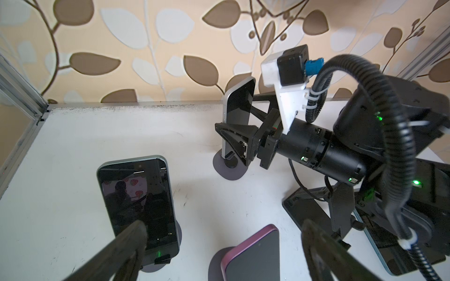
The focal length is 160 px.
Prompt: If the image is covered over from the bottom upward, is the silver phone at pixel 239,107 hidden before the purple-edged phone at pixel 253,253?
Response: No

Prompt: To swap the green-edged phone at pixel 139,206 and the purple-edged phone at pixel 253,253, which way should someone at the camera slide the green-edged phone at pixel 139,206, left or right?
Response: Right

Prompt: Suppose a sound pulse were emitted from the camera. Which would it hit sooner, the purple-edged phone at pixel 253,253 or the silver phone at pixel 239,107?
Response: The purple-edged phone

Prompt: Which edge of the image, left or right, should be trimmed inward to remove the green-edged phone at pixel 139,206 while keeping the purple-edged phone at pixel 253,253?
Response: Left

